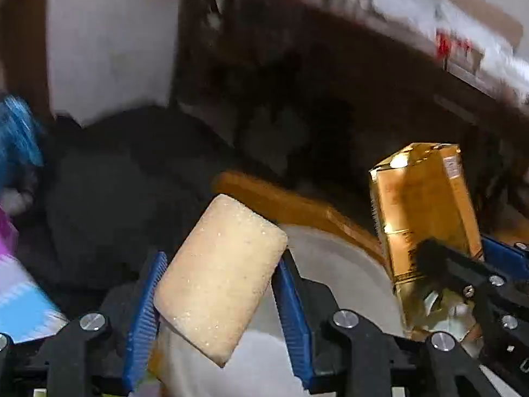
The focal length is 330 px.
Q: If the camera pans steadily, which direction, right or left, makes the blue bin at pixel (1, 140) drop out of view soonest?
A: Right.
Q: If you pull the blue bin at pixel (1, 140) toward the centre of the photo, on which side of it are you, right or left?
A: Right.
